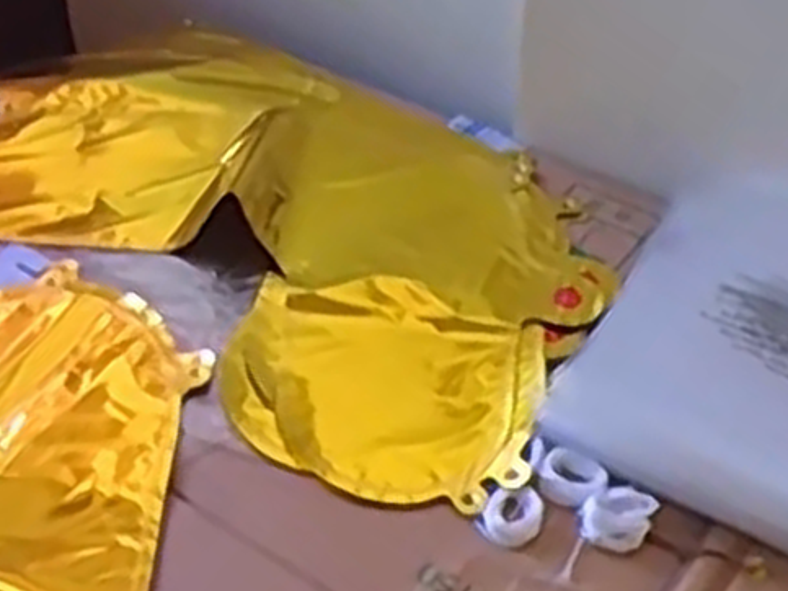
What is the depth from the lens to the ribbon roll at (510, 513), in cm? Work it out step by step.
Edge pixels: (475, 519), (544, 519)
Physical size across the line of sight ≈ 3.0 cm
Apparent size = 544 - 475 = 69 px
Focal length ≈ 1300 px
Depth = focal length × physical size / apparent size = 1300 × 3.0 / 69 = 56.5 cm
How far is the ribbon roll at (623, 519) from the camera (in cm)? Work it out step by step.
Edge pixels: (582, 504), (649, 532)
Physical size across the line of sight ≈ 3.2 cm
Apparent size = √((649 - 582)² + (532 - 504)²) = 73 px
Depth = focal length × physical size / apparent size = 1300 × 3.2 / 73 = 57.0 cm
